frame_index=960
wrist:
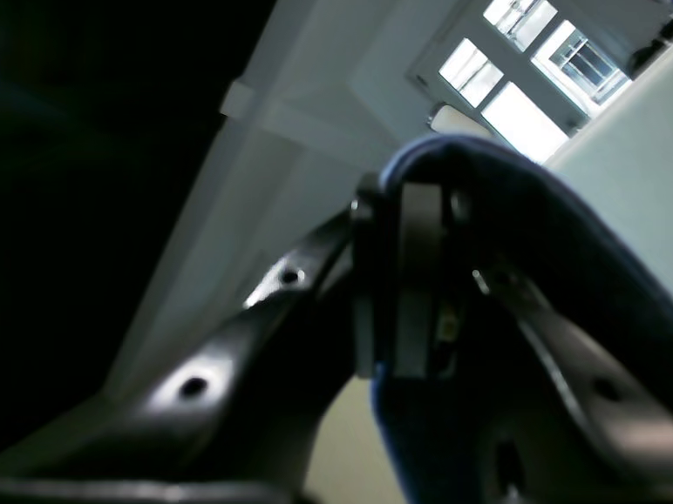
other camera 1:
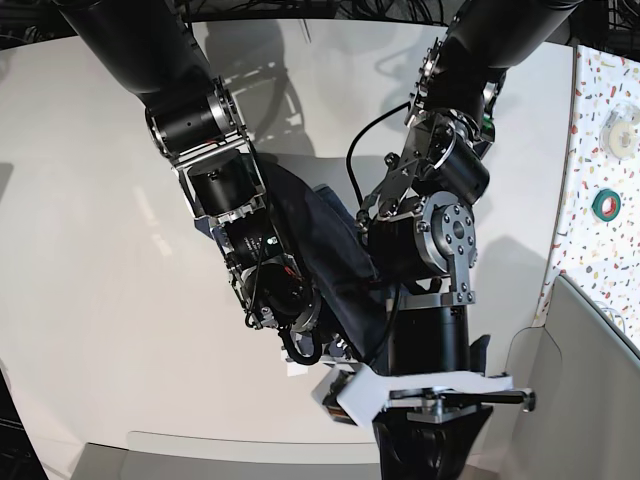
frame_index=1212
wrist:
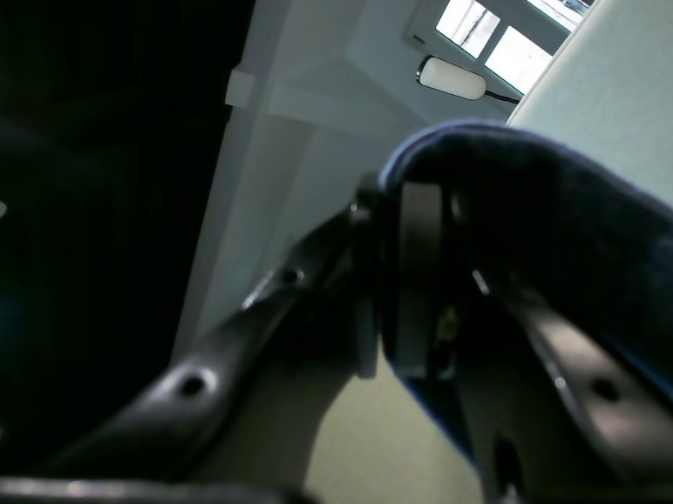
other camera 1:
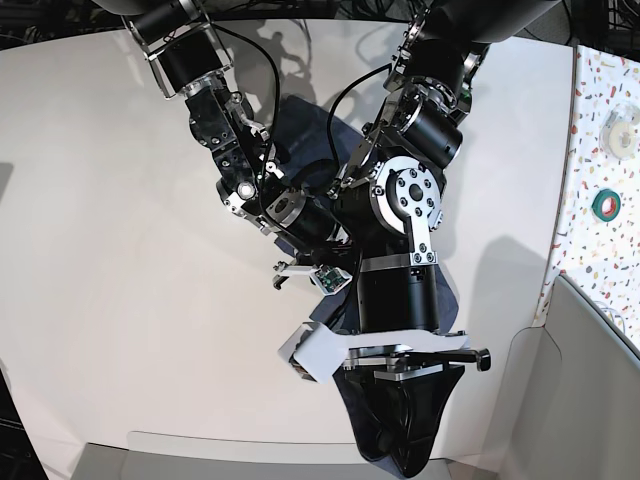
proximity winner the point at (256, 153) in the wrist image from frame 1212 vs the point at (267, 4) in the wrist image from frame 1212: the point at (267, 4) in the wrist image from frame 1212
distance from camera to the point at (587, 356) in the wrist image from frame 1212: 0.06 metres
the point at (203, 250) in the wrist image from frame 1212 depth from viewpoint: 3.10 metres
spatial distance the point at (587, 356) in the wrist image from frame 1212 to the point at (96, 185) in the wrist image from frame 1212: 2.63 metres
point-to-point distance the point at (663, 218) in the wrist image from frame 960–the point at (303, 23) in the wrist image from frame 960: 2.07 metres
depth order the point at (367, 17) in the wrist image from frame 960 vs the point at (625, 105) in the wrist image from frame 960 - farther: the point at (367, 17) in the wrist image from frame 960
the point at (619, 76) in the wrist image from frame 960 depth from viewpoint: 2.01 metres
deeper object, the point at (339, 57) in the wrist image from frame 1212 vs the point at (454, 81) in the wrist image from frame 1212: the point at (339, 57) in the wrist image from frame 1212
